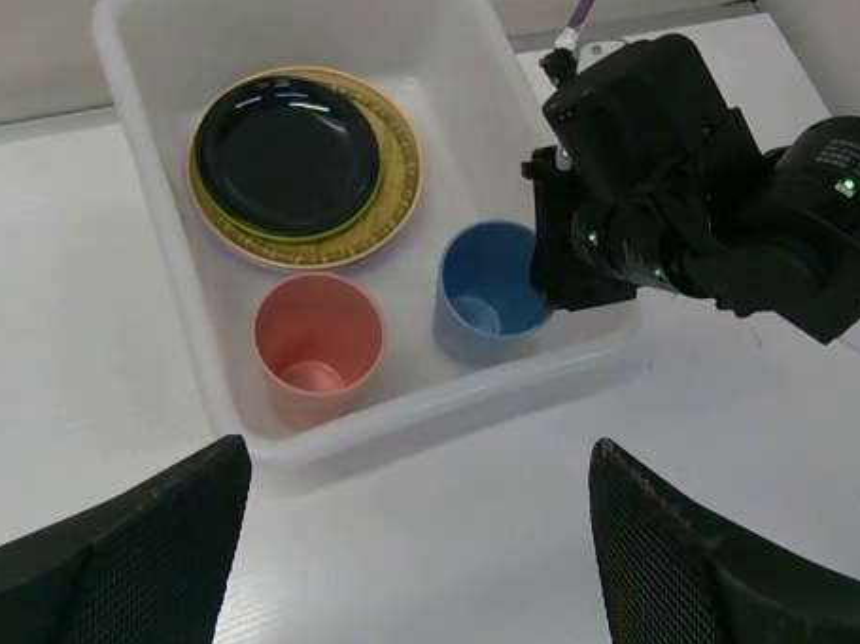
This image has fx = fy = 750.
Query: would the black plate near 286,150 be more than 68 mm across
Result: Yep
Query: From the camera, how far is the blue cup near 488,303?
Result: 586 mm
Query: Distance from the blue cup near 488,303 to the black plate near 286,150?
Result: 215 mm
